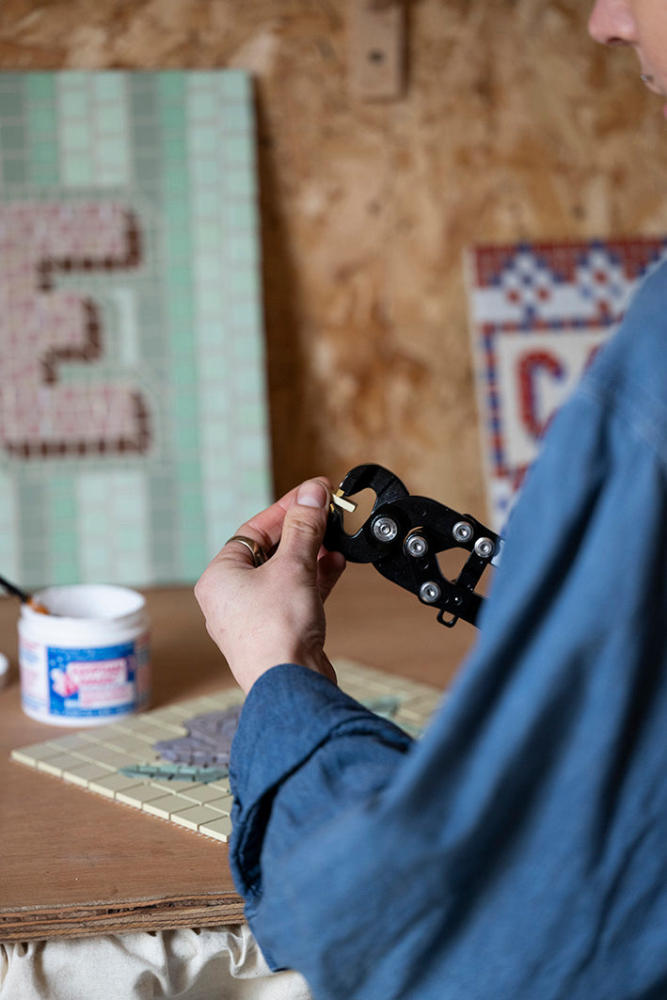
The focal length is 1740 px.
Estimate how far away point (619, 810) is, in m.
0.708
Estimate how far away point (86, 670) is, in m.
1.137
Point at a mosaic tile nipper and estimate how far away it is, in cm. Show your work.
Pixel: (414, 542)
Edge pixels: (338, 490), (484, 598)
Size in the image = √((484 − 338)² + (598 − 490)²) = 182 px
True size ≈ 9.9 cm
Distance = focal length × true size ÷ size in the image = 1740 × 9.9 ÷ 182 = 94.6 cm
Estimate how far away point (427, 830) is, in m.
0.693
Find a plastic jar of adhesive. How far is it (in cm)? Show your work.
Pixel: (84, 655)
Edge pixels: (63, 725), (105, 584)
Size in the image = √((105 − 63)² + (725 − 584)²) = 147 px
True size ≈ 9.6 cm
Distance = focal length × true size ÷ size in the image = 1740 × 9.6 ÷ 147 = 113.6 cm
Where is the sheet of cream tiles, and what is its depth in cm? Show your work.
Pixel: (167, 723)
Edge pixels: (14, 759), (440, 693)
Size in the image = √((440 − 14)² + (759 − 693)²) = 431 px
True size ≈ 27.1 cm
Distance = focal length × true size ÷ size in the image = 1740 × 27.1 ÷ 431 = 109.4 cm
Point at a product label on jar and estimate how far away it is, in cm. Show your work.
Pixel: (96, 679)
Edge pixels: (48, 687), (146, 670)
Size in the image = √((146 − 48)² + (687 − 670)²) = 99 px
True size ≈ 6.5 cm
Distance = focal length × true size ÷ size in the image = 1740 × 6.5 ÷ 99 = 114.2 cm
